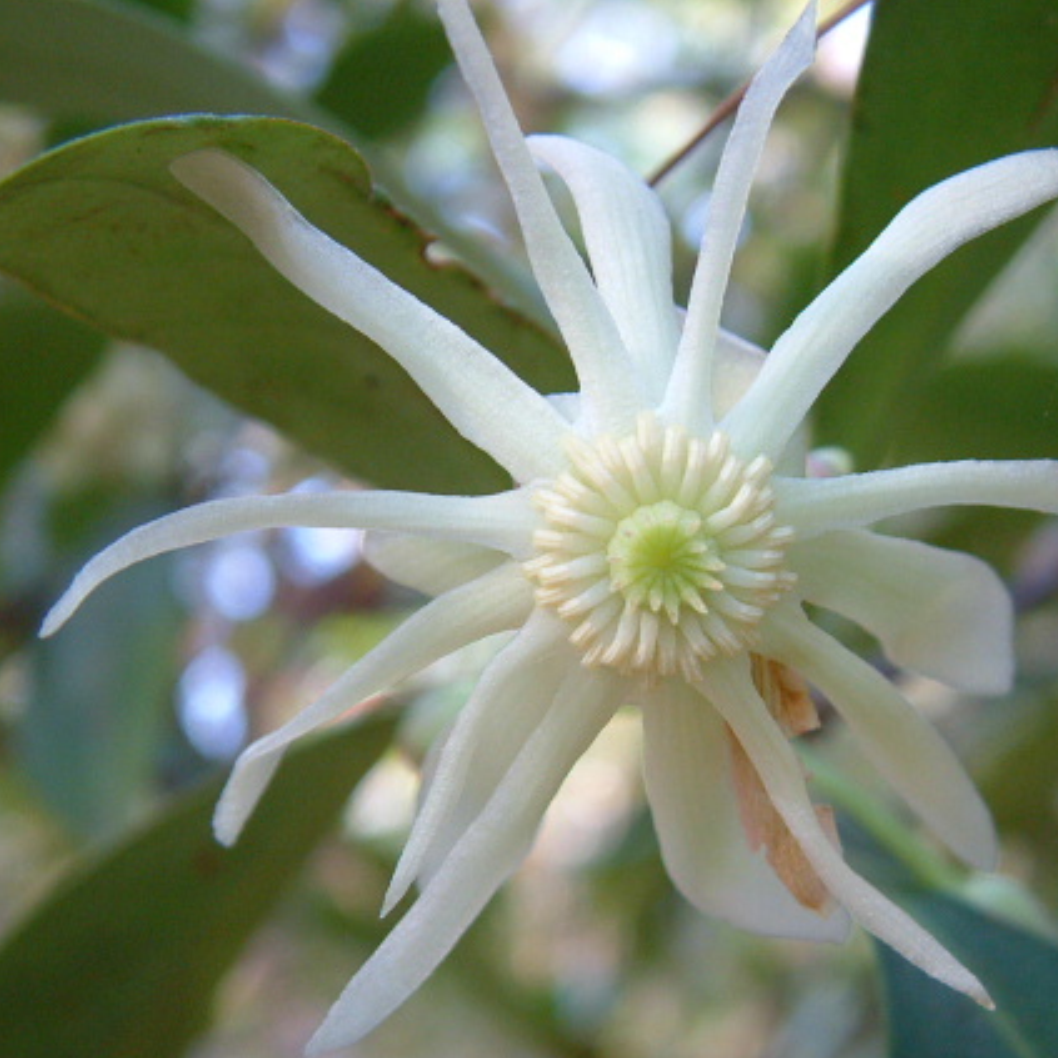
At what distance from the camera does the ring of stamen at (659, 551) appear, in m?
Around 0.094 metres.
How much does the narrow white petal at (308, 511) measure along its longest side, in m?
It's 0.019 metres long.
Please work out how wide the ring of stamen at (659, 551) is. Report lengths in m.
Approximately 0.011 metres.
